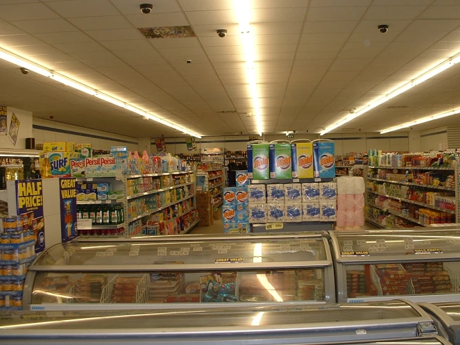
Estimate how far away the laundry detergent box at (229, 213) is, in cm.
510.9
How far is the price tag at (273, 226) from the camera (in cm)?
444.1
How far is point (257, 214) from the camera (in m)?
4.484
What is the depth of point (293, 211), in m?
4.441
